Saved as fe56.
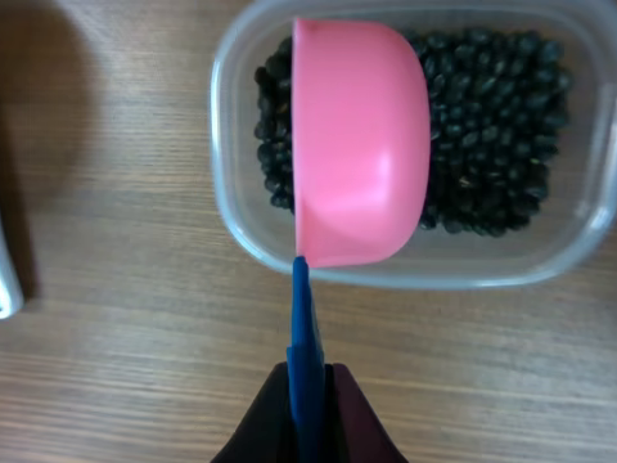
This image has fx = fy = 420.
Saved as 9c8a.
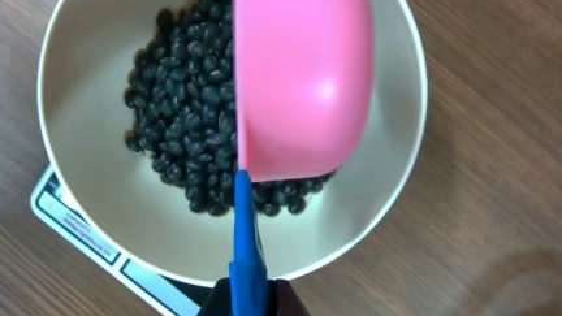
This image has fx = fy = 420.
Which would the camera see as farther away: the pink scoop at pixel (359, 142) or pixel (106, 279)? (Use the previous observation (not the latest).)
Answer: pixel (106, 279)
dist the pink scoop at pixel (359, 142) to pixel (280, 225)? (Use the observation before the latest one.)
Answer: 9.1 cm
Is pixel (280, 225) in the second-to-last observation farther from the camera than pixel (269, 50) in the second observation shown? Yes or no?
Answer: yes
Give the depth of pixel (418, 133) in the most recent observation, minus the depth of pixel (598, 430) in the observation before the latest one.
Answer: -8.7 cm
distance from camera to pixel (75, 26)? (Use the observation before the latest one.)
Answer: 23.9 cm
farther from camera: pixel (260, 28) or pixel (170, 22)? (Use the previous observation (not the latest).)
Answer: pixel (170, 22)
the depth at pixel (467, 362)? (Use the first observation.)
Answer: 26.4 cm
